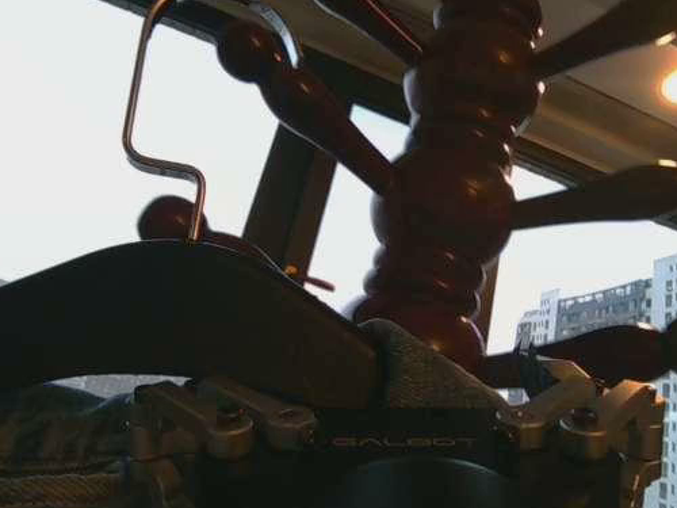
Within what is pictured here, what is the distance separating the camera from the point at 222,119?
54.77 inches

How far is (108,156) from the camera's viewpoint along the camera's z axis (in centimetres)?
130.0

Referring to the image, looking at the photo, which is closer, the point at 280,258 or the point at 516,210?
the point at 516,210

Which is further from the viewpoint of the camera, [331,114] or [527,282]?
[527,282]

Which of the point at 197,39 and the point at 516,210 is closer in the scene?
the point at 516,210

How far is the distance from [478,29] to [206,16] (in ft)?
4.166

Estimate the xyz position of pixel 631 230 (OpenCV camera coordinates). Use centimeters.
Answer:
(94.4, -7.4, 166.9)

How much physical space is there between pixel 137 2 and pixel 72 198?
0.547 m

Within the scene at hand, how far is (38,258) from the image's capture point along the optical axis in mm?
1213

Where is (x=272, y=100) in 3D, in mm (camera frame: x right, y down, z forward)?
(-32, -74, 256)

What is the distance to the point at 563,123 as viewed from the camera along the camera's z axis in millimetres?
1495

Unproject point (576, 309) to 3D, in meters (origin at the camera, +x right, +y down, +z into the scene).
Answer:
(0.699, 0.164, 1.542)

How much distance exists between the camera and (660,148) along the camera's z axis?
154.9 cm

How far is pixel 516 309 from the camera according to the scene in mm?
1474

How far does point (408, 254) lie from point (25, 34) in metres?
1.423

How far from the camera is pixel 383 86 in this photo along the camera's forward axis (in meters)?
1.441

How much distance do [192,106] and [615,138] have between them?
120.3cm

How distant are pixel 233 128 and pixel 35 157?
465 mm

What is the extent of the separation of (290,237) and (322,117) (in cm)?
103.8

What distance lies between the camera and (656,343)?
21.6 centimetres

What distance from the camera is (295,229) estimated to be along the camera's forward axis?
1.297 metres
